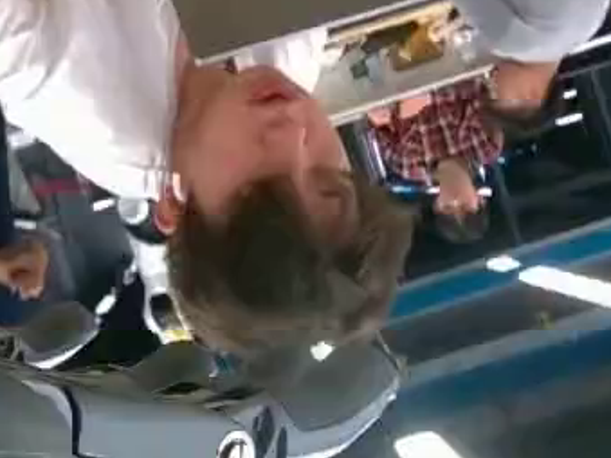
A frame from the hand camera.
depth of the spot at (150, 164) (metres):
0.71
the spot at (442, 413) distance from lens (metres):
4.91
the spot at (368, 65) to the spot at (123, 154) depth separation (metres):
2.52
